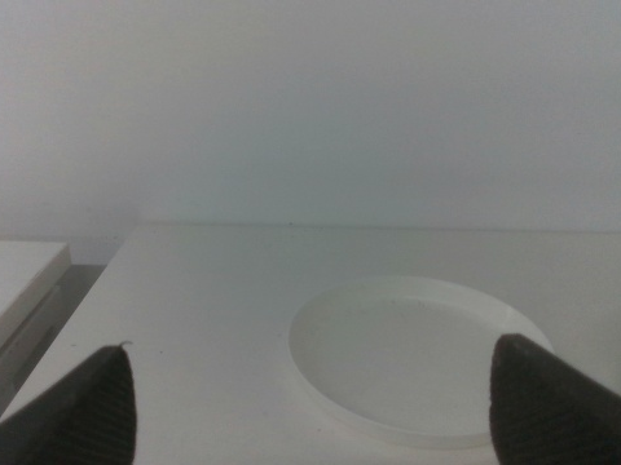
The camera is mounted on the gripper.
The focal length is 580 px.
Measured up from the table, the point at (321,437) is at 0.000 m.
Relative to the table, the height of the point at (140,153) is 0.079 m.
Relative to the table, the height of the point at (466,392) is 0.000 m.
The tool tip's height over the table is 0.185 m.
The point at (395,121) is 0.117 m above the table.
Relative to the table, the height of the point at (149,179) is 0.050 m.
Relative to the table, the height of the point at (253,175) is 0.056 m.
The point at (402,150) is 0.087 m above the table.
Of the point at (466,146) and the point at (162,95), the point at (162,95) is higher.
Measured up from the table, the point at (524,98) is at 0.141 m.
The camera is 0.261 m above the table.
